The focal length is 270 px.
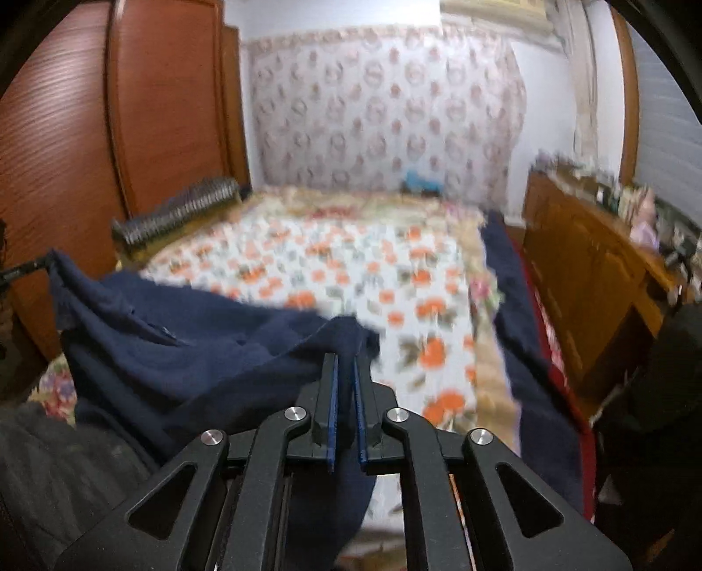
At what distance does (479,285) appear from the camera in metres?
0.78

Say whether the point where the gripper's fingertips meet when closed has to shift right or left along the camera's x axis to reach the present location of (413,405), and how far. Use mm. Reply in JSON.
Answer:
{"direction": "right", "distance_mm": 60}

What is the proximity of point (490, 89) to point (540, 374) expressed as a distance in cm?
199.4

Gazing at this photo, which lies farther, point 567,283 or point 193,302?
point 567,283

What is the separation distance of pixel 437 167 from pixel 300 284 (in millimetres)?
1941

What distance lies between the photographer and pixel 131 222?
439 mm

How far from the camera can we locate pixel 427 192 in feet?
5.93

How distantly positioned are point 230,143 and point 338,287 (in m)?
1.42

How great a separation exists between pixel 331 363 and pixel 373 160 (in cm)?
217.2

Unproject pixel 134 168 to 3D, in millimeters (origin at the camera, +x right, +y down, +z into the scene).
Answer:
(-843, -499, 765)

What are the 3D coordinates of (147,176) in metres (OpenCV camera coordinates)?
(-0.823, -0.484, 0.844)

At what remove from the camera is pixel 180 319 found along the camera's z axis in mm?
284

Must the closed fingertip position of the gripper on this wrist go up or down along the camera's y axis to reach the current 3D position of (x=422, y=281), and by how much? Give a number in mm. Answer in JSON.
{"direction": "up", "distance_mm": 50}

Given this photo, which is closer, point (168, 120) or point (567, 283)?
point (168, 120)

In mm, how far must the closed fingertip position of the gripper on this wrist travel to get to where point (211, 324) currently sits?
212

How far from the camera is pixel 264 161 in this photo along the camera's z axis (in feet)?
7.22

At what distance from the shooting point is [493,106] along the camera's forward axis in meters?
1.42

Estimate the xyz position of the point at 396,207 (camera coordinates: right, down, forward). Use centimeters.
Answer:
(28.3, -43.8, 135.0)

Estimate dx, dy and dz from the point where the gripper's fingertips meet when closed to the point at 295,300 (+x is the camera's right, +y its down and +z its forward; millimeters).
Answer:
(-61, -25, 213)

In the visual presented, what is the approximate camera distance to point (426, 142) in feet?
5.84

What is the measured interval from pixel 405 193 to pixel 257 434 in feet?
6.68

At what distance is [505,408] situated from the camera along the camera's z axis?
421 millimetres

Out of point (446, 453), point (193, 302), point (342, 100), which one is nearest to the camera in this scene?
point (446, 453)

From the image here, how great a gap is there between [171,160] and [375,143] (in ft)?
4.97

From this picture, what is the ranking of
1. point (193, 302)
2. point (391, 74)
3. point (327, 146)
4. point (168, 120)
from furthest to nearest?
1. point (327, 146)
2. point (391, 74)
3. point (168, 120)
4. point (193, 302)

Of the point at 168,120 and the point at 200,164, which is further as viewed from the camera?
the point at 200,164

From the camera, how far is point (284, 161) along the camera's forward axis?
2.16 m
